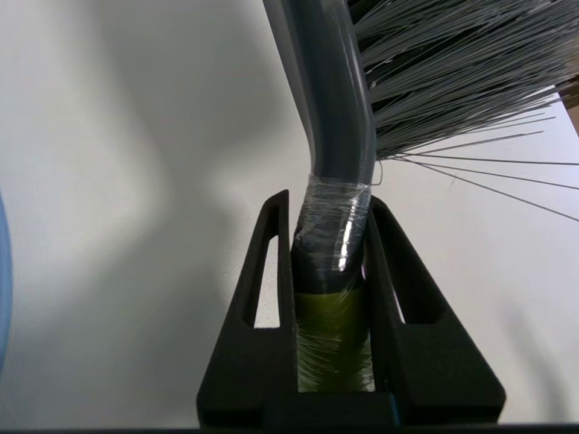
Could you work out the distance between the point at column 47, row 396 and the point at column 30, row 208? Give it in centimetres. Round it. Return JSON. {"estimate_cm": 6}
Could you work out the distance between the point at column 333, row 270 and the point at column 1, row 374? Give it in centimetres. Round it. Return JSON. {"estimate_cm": 10}
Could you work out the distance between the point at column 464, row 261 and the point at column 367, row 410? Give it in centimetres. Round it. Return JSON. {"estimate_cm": 18}
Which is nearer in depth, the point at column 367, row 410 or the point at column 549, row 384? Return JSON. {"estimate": "point at column 367, row 410"}
